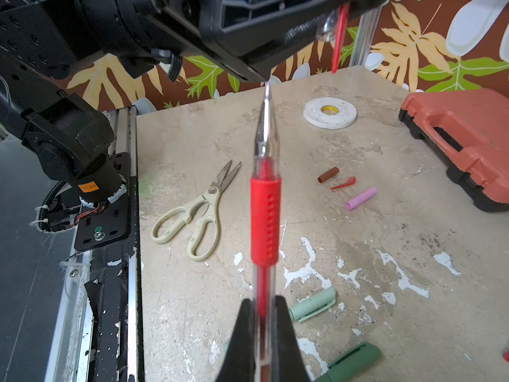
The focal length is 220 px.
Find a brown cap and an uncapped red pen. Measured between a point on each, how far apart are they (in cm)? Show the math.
Brown cap: at (328, 174), depth ≈ 37.8 cm
Uncapped red pen: at (265, 218), depth ≈ 6.9 cm
Gap in the image plane ≈ 12.6 cm
Depth gap = 37.8 - 6.9 = 30.9 cm
Straight-line distance = √(gap in the image plane² + depth gap²) = √(12.6² + 30.9²) = 33.4 cm
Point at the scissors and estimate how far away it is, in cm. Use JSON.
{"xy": [212, 192], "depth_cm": 36.3}
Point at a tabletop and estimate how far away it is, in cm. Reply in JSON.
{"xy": [382, 238], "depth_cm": 30.6}
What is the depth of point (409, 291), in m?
0.259
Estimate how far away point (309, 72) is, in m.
0.712
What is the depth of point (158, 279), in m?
0.280
